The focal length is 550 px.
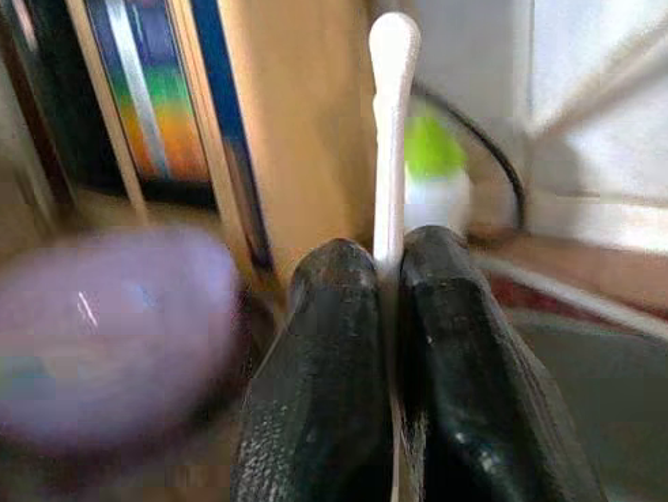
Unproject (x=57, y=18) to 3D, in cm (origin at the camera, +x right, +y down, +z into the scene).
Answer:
(-19.1, -16.1, 36.9)

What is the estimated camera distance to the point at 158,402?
0.799 ft

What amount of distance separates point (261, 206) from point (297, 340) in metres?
0.256

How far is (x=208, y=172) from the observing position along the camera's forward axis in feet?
1.066

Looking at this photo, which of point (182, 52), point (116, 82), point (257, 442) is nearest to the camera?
point (257, 442)

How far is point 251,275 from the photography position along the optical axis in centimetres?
35.0

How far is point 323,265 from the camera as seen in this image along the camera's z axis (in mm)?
80

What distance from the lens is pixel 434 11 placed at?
0.375 metres

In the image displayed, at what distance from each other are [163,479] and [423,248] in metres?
0.203

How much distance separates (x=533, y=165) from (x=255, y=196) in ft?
0.664

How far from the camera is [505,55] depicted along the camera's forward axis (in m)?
0.363

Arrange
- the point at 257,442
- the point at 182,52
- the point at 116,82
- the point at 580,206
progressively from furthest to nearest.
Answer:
1. the point at 580,206
2. the point at 116,82
3. the point at 182,52
4. the point at 257,442

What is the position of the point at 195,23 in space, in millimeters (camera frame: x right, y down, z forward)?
(-72, -118, 278)

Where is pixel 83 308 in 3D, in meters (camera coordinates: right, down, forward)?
(-0.147, 0.033, 0.323)

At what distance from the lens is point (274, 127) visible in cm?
29.8

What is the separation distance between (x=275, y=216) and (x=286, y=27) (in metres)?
0.106

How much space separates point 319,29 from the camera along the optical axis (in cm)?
31.2

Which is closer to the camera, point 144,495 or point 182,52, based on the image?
point 144,495

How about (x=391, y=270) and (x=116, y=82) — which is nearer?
(x=391, y=270)

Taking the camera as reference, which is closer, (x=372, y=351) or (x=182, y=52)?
(x=372, y=351)

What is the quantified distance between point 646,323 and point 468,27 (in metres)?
0.220

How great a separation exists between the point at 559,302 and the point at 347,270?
0.964 ft

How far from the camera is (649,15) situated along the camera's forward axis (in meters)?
0.308
